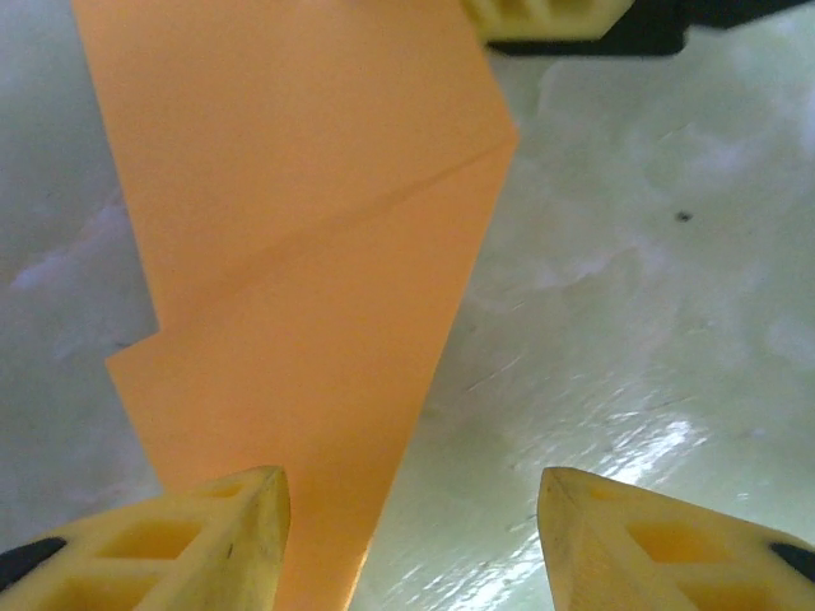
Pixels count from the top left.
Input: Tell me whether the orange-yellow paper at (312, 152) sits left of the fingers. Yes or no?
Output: yes
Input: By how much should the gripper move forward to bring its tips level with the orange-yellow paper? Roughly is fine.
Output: 69 mm
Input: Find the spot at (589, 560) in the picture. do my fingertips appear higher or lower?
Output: higher
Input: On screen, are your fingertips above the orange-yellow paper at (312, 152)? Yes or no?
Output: no
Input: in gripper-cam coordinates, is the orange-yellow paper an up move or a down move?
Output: up
